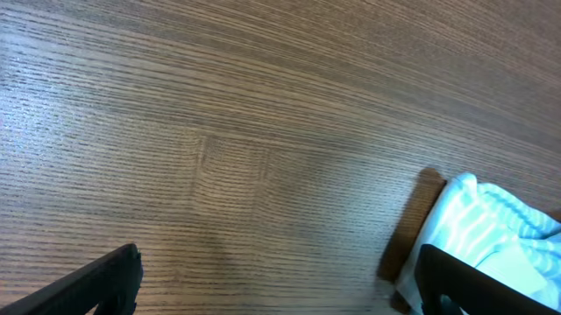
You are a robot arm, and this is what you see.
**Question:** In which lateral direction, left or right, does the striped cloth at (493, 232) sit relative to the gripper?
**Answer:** right

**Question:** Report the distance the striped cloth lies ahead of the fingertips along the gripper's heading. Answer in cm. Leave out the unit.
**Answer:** 9.0

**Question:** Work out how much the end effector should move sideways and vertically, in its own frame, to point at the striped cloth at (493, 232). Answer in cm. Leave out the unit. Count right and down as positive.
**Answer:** [15.6, 6.7]

